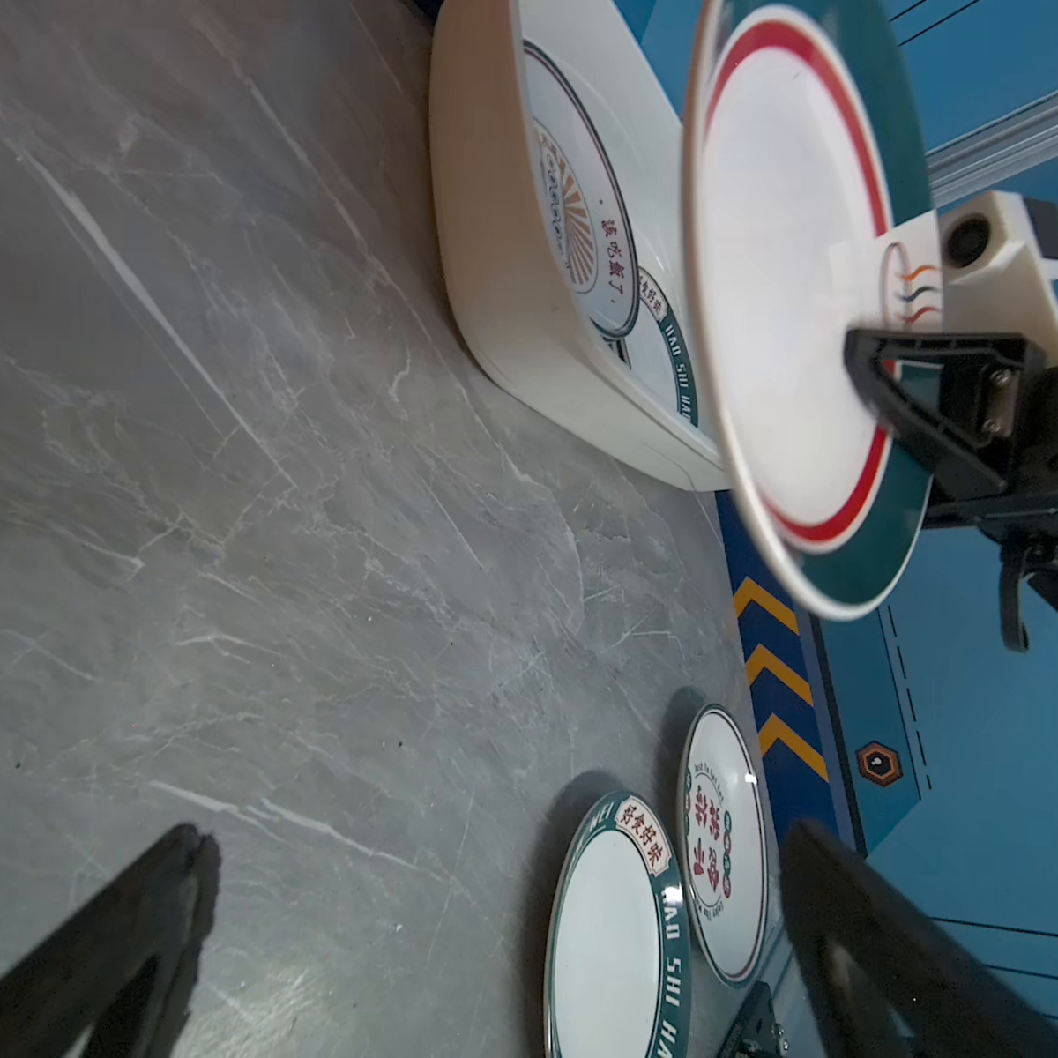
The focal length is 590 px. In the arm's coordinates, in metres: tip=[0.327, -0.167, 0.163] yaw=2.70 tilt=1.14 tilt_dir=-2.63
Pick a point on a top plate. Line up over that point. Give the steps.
Top plate: pixel (809, 222)
Spot straight below the gripper: (104, 820)
Error right in the image ≈ 0.123 m
Error up in the image ≈ 0.191 m
Image right, in the arm's axes = (cos(yaw), sin(yaw)) = (cos(2.70), sin(2.70)) = (-0.904, 0.427)
Image up, in the arm's axes = (-sin(yaw), cos(yaw)) = (-0.427, -0.904)
Move = error right · image right + error up · image up = 0.123 · (-0.904, 0.427) + 0.191 · (-0.427, -0.904) = (-0.193, -0.120) m
Goal = tip + move = (0.327, -0.167) + (-0.193, -0.120) = (0.134, -0.287) m
Distance to move = √((-0.193)² + (-0.120)²) = 0.227 m
Already lined up (within 0.02 m)? 0.227 ≥ 0.02, so no
